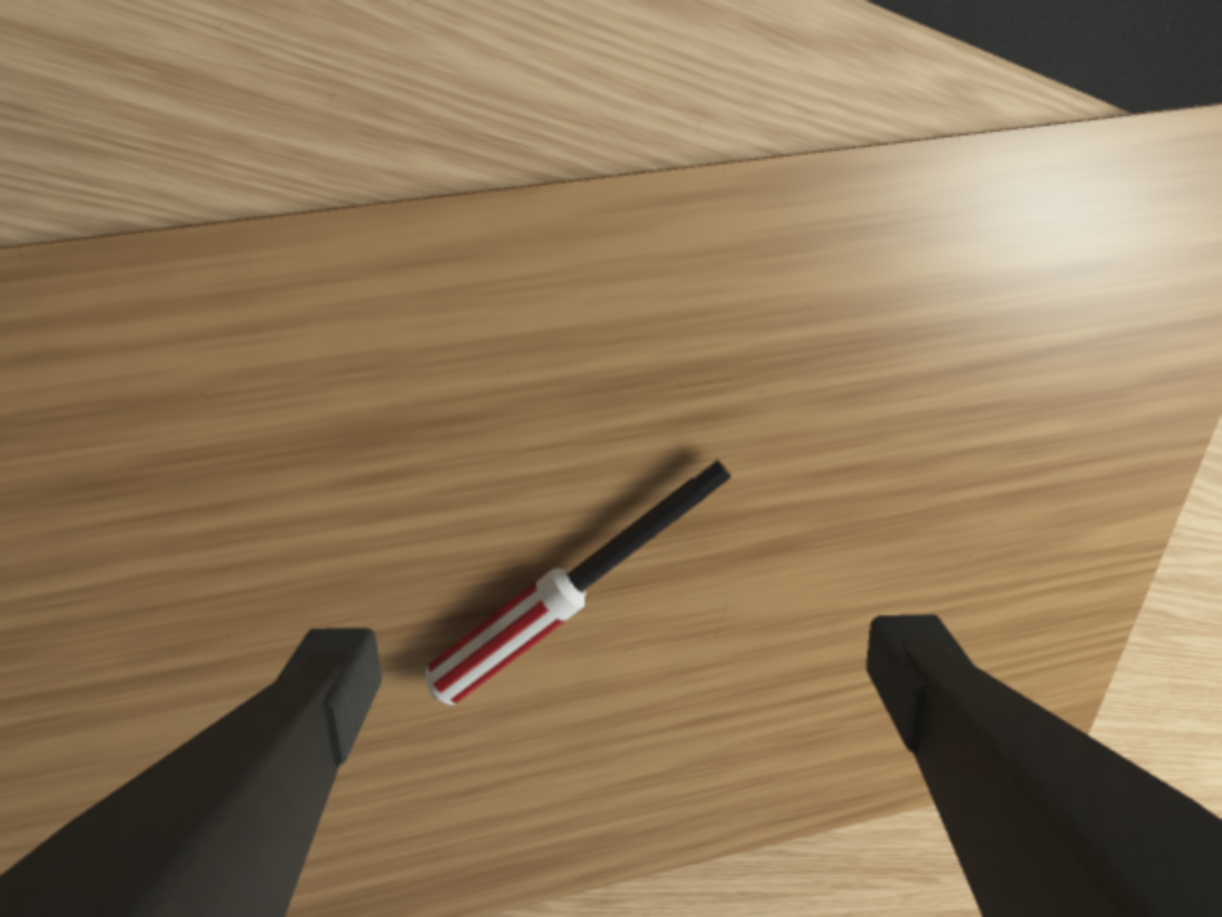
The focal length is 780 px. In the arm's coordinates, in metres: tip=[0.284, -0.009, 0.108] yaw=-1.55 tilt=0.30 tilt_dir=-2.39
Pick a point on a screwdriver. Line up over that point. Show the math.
Screwdriver: at (554, 597)
Spot straight below the gripper: (528, 336)
Offset right in the image ≈ 0.000 m
Offset up in the image ≈ -0.083 m
Image right, in the arm's axes = (cos(yaw), sin(yaw)) = (cos(-1.55), sin(-1.55)) = (0.021, -1.000)
Image up, in the arm's axes = (-sin(yaw), cos(yaw)) = (1.000, 0.021)
Move = offset right × image right + offset up × image up = 0.000 × (0.021, -1.000) + (-0.083) × (1.000, 0.021) = (-0.083, -0.002) m
Goal = tip + move = (0.284, -0.009) + (-0.083, -0.002) = (0.201, -0.011) m
Length of the move = √((-0.083)² + (-0.002)²) = 0.083 m
Lined up before moving (within 0.02 m)? 0.083 ≥ 0.02, so no
